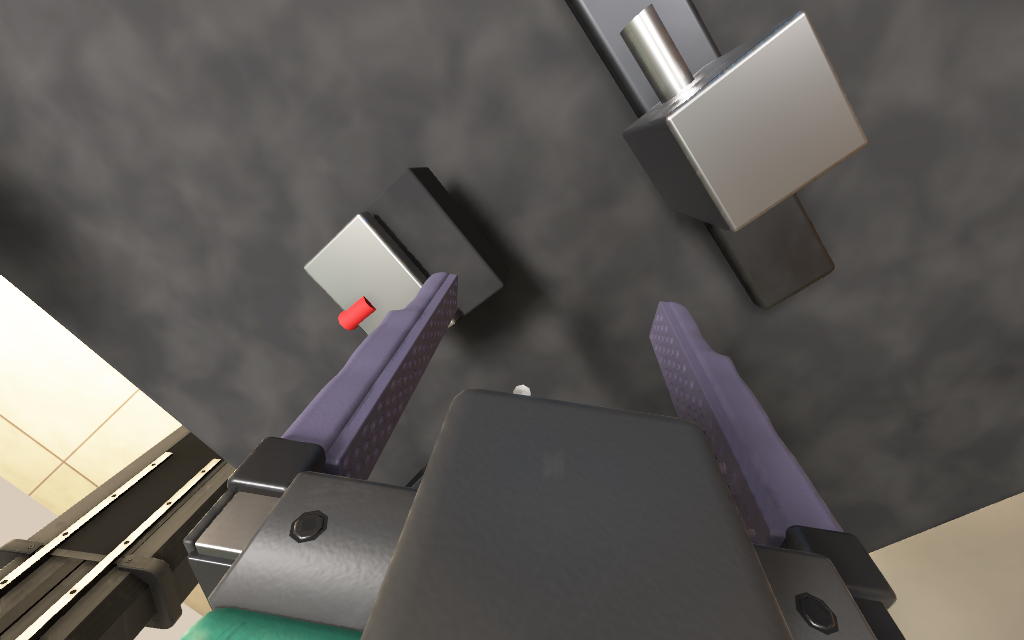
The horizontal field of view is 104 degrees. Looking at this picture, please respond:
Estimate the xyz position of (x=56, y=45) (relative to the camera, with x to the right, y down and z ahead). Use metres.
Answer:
(-0.280, -0.169, 0.250)

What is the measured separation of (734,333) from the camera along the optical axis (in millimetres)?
290

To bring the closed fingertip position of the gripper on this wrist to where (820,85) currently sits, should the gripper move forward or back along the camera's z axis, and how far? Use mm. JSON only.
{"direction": "back", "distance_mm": 36}

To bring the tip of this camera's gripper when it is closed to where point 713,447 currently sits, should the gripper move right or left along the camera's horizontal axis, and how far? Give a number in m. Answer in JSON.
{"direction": "right", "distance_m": 0.032}

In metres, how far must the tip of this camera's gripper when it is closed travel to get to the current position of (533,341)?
0.136

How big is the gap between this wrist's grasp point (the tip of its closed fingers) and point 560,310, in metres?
0.126

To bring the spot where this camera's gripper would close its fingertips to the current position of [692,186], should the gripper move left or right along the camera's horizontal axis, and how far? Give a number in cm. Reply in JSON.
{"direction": "right", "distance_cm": 5.3}

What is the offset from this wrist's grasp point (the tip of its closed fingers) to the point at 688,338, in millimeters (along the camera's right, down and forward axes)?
(41, 12, -33)

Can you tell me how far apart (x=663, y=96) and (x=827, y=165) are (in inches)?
2.91

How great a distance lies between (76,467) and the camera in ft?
5.275

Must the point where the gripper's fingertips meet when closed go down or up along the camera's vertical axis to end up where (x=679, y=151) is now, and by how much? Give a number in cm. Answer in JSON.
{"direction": "up", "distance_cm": 5.4}

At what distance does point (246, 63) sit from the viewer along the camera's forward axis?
0.810ft

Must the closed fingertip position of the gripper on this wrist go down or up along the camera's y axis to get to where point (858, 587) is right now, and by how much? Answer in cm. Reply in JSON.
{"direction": "down", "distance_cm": 4.8}

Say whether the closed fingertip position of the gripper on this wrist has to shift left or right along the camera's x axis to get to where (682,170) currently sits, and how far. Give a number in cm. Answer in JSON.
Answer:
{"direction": "right", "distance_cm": 4.8}

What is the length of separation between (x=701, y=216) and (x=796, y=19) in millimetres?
69

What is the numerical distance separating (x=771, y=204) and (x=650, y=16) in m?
0.093

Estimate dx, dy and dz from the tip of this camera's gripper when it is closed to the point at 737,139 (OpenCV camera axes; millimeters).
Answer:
(60, -56, -29)

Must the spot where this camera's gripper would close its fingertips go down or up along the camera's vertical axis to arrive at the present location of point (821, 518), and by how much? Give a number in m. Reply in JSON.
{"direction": "down", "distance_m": 0.043}

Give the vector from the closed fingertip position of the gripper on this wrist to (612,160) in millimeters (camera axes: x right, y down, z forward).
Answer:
(45, -94, 86)

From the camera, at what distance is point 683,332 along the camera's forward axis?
0.455ft
